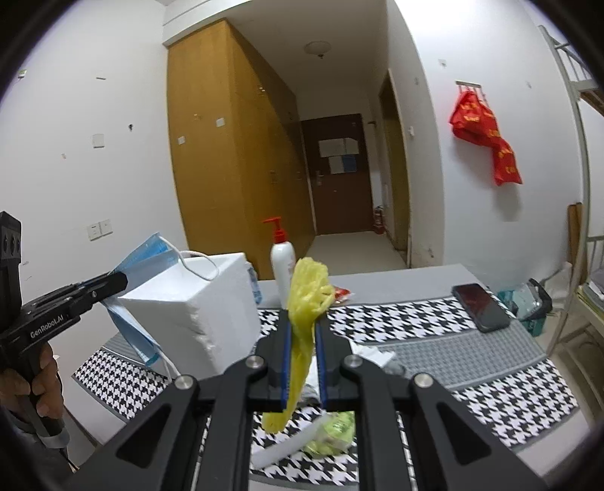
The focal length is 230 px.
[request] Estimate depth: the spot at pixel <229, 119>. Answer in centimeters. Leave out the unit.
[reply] 132
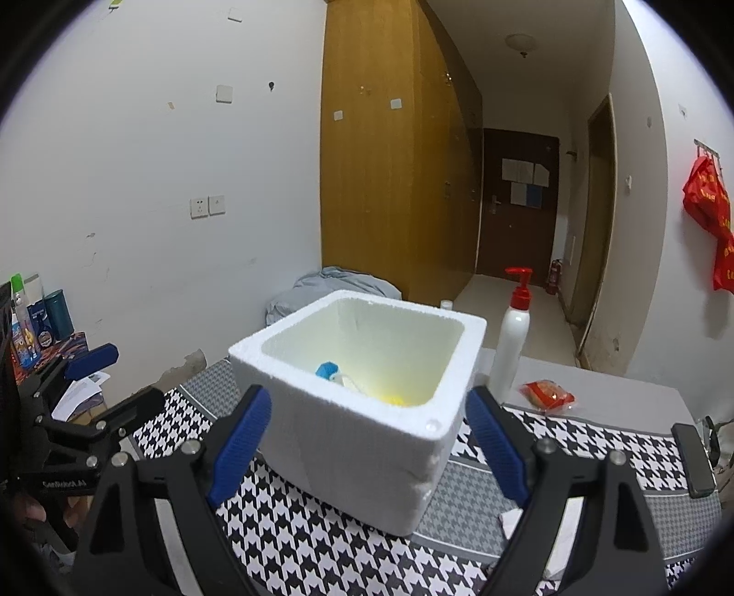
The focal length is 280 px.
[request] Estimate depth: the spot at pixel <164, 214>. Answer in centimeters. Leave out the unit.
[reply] 82
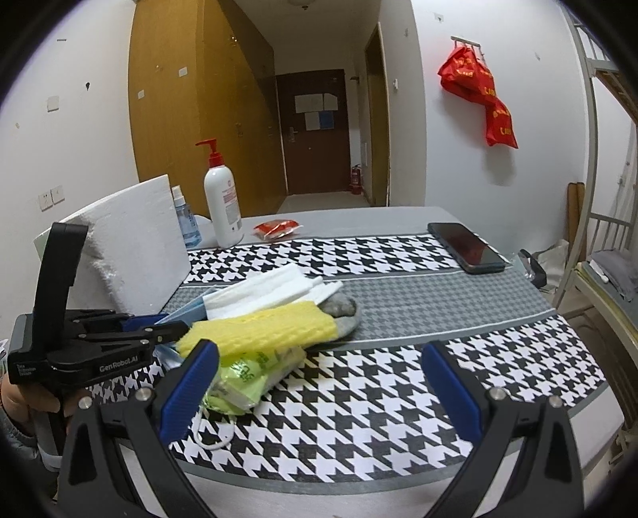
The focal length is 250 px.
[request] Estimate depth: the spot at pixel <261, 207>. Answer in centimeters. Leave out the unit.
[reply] 244
